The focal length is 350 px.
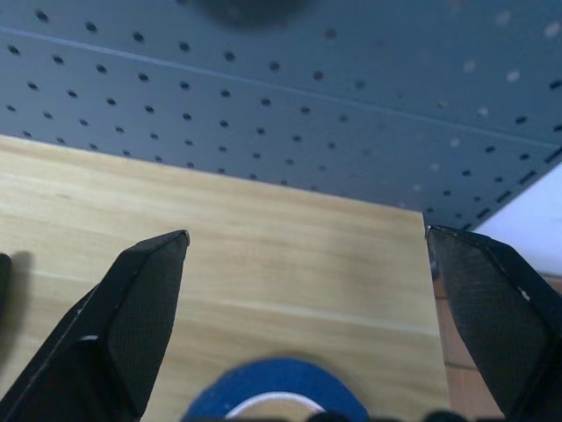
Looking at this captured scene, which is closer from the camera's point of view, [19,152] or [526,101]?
[526,101]

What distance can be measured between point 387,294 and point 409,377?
2.01 inches

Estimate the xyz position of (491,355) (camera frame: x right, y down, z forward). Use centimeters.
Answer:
(4.7, 3.1, 7.5)

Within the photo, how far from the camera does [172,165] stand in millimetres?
260

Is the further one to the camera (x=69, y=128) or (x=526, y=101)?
(x=69, y=128)

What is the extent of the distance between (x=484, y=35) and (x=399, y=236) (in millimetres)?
145

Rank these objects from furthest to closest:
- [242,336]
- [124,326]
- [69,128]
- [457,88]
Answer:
[69,128], [242,336], [457,88], [124,326]

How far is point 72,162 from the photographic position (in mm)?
250

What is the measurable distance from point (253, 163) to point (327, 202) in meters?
0.065

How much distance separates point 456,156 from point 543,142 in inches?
1.85

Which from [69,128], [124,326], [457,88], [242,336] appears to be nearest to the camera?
[124,326]

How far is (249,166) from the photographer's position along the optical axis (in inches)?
9.85

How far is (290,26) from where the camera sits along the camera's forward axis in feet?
0.516

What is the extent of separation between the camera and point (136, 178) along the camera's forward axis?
25.2cm

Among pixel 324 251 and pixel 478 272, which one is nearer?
pixel 478 272

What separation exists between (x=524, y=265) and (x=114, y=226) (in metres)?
0.226

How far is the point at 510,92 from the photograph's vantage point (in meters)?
0.174

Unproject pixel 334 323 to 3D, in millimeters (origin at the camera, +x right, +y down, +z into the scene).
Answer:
(35, 69, 215)

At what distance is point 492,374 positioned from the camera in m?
0.075

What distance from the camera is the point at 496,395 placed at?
0.073m

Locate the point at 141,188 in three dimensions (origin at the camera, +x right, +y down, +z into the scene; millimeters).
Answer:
(-97, -17, 249)

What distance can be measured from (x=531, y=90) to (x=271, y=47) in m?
0.132

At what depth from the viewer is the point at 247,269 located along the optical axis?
0.229m
